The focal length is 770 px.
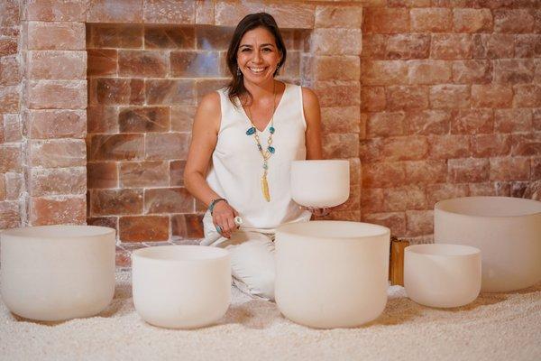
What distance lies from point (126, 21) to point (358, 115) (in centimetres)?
123

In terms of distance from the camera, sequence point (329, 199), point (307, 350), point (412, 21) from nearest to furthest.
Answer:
point (307, 350) → point (329, 199) → point (412, 21)

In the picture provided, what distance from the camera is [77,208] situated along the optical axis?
11.6ft

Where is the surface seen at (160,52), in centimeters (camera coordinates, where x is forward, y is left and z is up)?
(382, 55, 63)

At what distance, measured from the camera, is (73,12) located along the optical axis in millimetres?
3441

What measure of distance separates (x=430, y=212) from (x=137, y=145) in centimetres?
167

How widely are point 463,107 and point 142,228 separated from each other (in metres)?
1.89

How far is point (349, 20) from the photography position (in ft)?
12.5

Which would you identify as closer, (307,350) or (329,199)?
(307,350)

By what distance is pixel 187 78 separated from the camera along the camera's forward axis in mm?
3869

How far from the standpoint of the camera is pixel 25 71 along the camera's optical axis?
3498mm

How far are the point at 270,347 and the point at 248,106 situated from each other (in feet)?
4.16

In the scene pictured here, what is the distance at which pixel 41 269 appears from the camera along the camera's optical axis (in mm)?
2479

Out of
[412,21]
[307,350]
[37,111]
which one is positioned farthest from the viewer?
[412,21]

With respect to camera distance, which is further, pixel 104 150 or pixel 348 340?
pixel 104 150

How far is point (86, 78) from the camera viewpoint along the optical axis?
11.5 ft

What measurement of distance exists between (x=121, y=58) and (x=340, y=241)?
186 centimetres

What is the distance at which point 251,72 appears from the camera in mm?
3184

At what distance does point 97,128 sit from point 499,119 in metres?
2.24

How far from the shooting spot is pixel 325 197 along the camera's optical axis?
2.86m

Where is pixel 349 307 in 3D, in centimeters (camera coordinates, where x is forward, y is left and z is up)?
(241, -25, -40)

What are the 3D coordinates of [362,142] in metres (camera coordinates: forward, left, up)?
(4.14, -0.50, 0.21)
